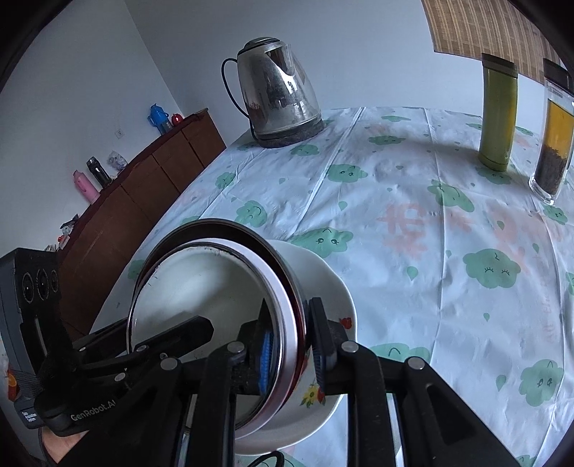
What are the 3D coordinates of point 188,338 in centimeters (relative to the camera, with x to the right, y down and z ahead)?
(-6.3, 5.7, 11.9)

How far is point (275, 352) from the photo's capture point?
0.09 meters

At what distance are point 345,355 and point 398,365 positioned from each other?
23 millimetres

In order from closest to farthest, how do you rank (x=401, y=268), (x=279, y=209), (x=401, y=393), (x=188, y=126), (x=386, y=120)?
(x=401, y=393)
(x=401, y=268)
(x=279, y=209)
(x=386, y=120)
(x=188, y=126)

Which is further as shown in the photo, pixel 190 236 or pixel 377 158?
pixel 377 158

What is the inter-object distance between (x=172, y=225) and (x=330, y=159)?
0.31m

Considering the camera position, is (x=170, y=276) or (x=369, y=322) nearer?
(x=170, y=276)

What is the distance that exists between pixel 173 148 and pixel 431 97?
7.159 ft

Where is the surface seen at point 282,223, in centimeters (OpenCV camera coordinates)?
(-0.9, -3.0, 27.4)

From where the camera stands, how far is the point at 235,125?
1.99 metres

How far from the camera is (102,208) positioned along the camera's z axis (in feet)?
4.07

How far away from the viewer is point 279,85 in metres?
0.35

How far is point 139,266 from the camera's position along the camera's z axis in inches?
12.94

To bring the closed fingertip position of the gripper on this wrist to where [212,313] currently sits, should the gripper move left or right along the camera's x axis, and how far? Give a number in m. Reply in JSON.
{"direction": "left", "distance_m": 0.054}

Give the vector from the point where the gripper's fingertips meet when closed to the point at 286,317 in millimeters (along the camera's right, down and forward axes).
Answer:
(-2, -5, -33)

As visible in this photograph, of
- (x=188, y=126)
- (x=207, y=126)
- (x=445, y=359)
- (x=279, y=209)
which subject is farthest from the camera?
(x=207, y=126)

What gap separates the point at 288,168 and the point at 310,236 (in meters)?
0.17

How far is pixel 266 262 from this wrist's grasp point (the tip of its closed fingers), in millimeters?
35

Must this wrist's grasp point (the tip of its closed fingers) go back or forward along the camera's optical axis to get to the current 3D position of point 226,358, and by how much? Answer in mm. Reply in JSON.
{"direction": "back", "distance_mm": 57}

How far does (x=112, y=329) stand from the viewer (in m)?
0.13

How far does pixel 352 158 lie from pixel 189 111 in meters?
2.53

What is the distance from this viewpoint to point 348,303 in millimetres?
140

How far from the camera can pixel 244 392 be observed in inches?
2.57

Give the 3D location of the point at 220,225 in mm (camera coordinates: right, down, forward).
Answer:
(-43, -14, 132)

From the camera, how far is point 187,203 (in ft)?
1.33

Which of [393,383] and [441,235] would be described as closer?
[393,383]

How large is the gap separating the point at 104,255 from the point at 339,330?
76.19 inches
